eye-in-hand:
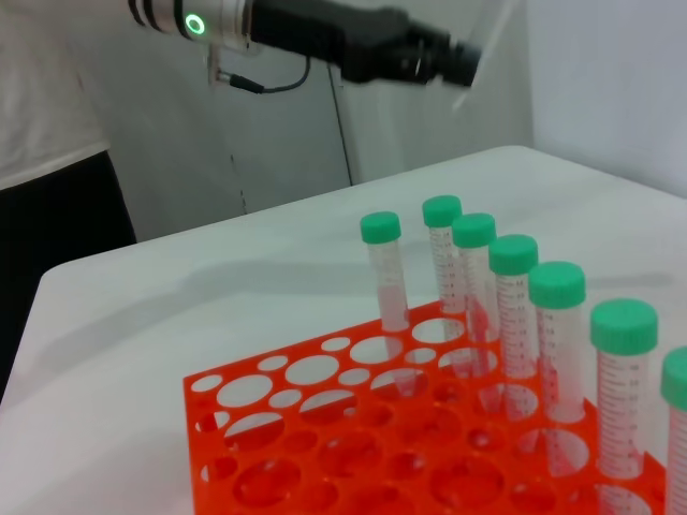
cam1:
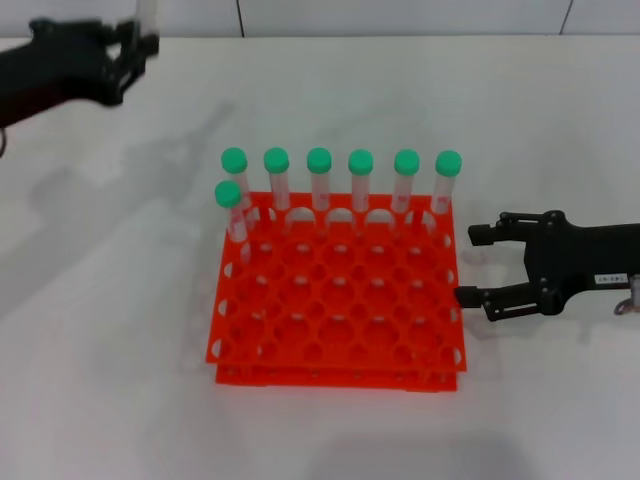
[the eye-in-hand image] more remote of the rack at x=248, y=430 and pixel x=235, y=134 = Pixel x=235, y=134
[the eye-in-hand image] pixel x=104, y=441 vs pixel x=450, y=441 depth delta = 15 centimeters
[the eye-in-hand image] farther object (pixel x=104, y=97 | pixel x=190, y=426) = Pixel x=104, y=97
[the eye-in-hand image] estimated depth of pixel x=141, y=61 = 208 centimeters
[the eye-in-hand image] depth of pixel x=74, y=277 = 69 centimeters
